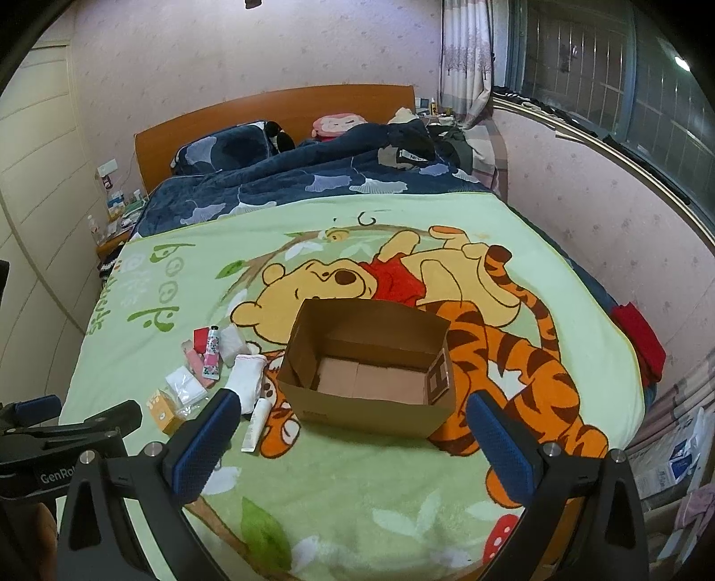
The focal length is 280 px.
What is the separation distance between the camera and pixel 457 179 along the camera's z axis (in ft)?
3.835

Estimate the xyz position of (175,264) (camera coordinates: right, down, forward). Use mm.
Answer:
(-582, -145, 768)

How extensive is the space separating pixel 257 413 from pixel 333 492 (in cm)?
19.2

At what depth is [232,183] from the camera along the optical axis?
1194 millimetres

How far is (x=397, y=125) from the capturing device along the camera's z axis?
55.65 inches

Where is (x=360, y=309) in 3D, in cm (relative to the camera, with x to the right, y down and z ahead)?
(1.4, 0.1, 43.1)

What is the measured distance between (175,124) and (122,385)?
1.593m

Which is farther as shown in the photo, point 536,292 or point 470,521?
point 536,292

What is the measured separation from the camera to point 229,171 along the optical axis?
130.4 centimetres

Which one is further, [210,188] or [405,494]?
[210,188]

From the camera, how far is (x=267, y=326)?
0.600 metres

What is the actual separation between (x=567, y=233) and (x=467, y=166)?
0.679m

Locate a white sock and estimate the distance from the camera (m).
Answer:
[248, 380], 0.478 m

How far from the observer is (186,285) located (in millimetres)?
699

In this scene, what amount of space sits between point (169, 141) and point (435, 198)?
1.617 m

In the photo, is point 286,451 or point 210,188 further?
point 210,188

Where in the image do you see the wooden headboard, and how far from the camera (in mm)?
(268, 106), 1305 mm

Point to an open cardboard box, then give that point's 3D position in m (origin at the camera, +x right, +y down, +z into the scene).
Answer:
(370,371), at (0.036, 0.120, 0.517)

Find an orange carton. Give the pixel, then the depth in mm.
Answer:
(164,410), 413 mm

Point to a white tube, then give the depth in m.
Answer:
[257, 425], 0.431 m

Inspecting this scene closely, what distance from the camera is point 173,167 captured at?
128.5cm

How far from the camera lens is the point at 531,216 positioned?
1309 mm

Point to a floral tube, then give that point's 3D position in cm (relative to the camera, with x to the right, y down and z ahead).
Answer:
[212,354], at (-28.8, 9.4, 51.1)
